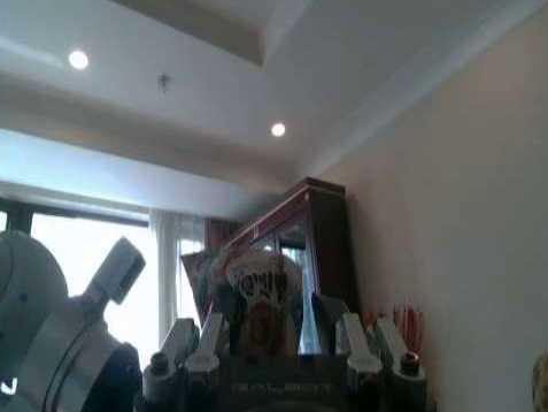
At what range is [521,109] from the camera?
2136 millimetres

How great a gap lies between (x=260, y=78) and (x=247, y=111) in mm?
334

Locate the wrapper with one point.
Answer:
(261, 292)

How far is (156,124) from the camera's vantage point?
2940mm

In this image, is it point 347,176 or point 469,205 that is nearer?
point 469,205

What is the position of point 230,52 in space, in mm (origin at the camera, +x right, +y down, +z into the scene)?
(-286, -746, 2383)

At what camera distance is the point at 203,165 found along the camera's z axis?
328.8 centimetres

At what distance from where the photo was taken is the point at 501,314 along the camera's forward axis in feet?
6.96

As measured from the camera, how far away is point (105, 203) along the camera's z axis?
3894mm

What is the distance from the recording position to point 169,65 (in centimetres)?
240.2

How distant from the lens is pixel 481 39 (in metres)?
2.34

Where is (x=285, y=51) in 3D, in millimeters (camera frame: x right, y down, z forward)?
(72, -770, 2462)

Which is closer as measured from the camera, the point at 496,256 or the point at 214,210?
the point at 496,256

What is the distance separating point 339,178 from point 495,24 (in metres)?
1.40

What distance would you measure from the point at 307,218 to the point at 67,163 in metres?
1.89

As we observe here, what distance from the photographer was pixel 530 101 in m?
2.10

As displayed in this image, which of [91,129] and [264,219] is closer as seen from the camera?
[91,129]

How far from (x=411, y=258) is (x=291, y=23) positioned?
4.642 feet
